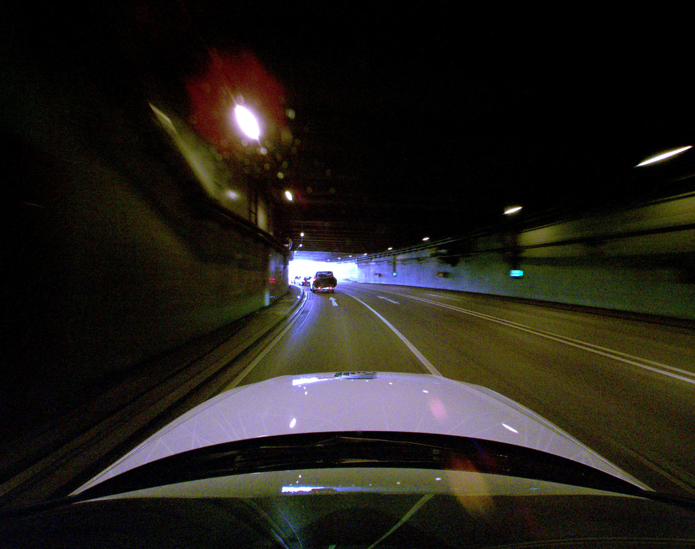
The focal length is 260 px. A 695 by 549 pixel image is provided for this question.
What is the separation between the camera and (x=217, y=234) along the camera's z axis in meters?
6.92

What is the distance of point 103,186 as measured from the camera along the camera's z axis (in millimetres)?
3655

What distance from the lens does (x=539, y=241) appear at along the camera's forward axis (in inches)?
511

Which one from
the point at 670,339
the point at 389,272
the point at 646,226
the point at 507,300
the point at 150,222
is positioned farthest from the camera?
the point at 389,272

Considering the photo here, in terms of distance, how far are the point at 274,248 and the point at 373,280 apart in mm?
28570

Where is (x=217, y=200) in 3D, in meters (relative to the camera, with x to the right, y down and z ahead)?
(-3.60, -1.90, 6.96)

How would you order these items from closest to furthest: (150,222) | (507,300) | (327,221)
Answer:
(150,222), (507,300), (327,221)

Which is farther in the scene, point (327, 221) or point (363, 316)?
point (327, 221)

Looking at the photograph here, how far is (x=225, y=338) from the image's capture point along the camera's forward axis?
5.92 m

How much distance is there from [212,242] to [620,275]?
1341cm

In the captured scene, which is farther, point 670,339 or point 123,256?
point 670,339

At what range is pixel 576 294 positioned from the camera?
1100 centimetres

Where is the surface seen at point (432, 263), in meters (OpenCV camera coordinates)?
(7.68, -0.88, 24.84)

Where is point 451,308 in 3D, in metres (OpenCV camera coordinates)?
(4.13, 1.46, 10.83)

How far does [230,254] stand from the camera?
7685 mm

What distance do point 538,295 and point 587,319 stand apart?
18.5 feet

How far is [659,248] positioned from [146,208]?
44.7 ft

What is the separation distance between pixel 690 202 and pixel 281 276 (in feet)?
55.7

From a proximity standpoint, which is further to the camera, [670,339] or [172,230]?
[670,339]

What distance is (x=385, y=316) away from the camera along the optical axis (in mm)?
9250

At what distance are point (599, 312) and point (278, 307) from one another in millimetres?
11897

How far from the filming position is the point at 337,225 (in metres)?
18.4

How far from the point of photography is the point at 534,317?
333 inches
